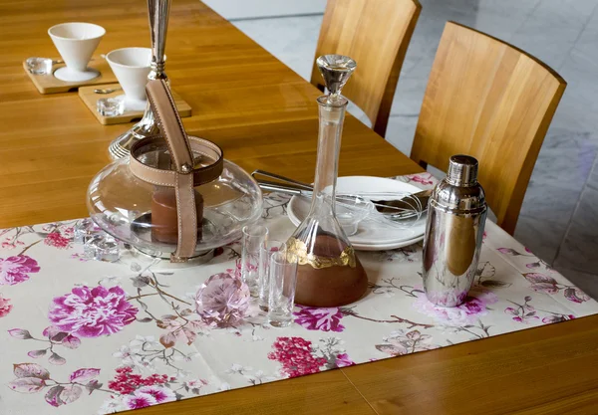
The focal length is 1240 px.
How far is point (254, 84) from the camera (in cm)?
274.7
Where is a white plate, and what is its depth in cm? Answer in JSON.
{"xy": [369, 227], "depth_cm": 201.6}
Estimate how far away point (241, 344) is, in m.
1.731
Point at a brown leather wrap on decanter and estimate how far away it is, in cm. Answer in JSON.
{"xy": [179, 165], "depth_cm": 177.3}
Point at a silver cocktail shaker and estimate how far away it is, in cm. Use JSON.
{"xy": [454, 234], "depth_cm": 177.8}
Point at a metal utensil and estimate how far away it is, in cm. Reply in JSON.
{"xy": [381, 206], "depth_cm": 204.6}
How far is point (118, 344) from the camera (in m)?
1.724
